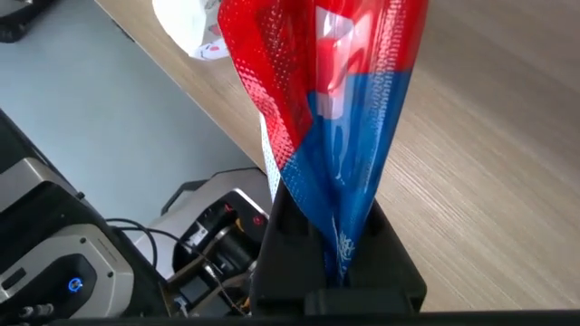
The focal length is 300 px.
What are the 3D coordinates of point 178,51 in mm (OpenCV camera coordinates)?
(-185, -188, 503)

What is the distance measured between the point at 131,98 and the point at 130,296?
1.226m

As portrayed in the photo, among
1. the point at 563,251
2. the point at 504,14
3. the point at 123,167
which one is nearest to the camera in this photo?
the point at 563,251

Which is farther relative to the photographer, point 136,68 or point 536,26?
point 136,68

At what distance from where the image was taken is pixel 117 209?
127.7 centimetres

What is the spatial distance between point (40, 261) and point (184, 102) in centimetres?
106.5

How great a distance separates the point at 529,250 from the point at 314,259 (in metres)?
0.417

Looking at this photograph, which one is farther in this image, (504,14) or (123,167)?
(123,167)

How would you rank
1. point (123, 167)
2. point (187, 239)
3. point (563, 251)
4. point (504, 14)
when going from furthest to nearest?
point (123, 167) → point (187, 239) → point (504, 14) → point (563, 251)

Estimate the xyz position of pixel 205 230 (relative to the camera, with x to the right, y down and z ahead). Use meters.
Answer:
(-0.281, 0.232, 1.007)

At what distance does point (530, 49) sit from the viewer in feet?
1.348

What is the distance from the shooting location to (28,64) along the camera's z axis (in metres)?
1.496

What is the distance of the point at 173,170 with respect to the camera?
1.280 meters

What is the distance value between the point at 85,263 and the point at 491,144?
0.547m

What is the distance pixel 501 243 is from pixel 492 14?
0.324m

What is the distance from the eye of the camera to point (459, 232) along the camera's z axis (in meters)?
0.377

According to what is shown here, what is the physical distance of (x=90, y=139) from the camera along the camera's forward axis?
53.68 inches

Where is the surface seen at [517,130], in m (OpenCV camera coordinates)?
(0.304, -0.041, 0.391)

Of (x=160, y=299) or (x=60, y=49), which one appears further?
(x=60, y=49)

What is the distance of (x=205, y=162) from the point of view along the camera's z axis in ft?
4.163

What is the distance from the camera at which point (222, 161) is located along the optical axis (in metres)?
1.260

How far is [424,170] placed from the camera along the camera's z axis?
40.0cm

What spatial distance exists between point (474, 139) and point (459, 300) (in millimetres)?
208
